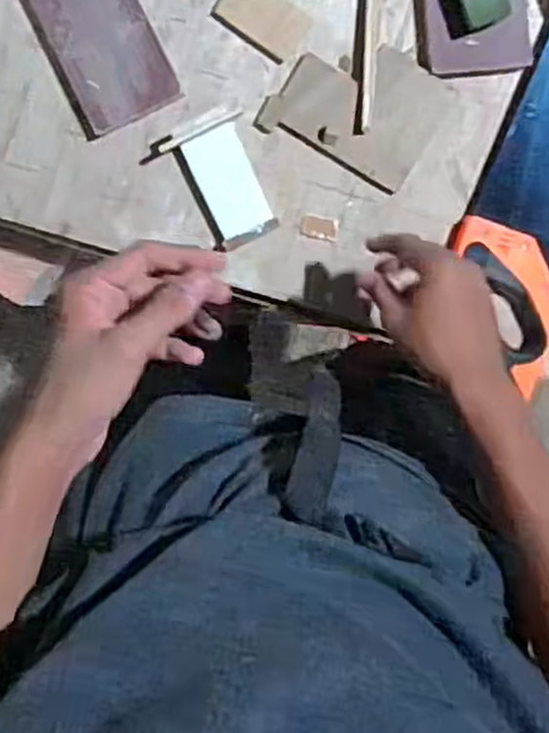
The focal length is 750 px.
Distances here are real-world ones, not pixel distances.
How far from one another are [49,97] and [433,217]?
1.254 ft

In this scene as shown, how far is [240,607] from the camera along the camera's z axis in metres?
0.37

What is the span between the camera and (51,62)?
0.65m

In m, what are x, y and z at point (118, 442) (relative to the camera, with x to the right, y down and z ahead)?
(-0.109, 0.049, 0.534)

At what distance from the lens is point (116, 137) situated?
0.68 m

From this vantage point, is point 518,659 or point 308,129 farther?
point 308,129

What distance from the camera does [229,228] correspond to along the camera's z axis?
2.289 ft

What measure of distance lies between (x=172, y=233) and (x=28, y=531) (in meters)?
0.37

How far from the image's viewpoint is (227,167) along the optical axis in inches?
27.00

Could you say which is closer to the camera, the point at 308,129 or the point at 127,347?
the point at 127,347

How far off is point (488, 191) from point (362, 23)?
0.20 metres

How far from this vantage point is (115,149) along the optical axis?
0.69 metres

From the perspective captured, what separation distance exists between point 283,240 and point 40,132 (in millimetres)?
255

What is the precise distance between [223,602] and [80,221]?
0.44m

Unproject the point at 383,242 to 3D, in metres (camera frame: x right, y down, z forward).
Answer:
(0.090, -0.104, 0.621)

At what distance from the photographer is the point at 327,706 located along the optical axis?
12.80 inches

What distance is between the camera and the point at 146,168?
0.69 m

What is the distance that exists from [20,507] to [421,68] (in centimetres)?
50.6

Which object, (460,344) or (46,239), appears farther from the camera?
(46,239)

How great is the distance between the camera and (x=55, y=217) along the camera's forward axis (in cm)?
69.7

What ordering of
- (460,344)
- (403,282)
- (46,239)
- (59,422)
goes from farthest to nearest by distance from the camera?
1. (46,239)
2. (403,282)
3. (460,344)
4. (59,422)

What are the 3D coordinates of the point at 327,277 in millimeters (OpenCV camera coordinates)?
(50, -88, 723)

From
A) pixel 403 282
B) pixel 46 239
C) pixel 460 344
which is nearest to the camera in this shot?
pixel 460 344
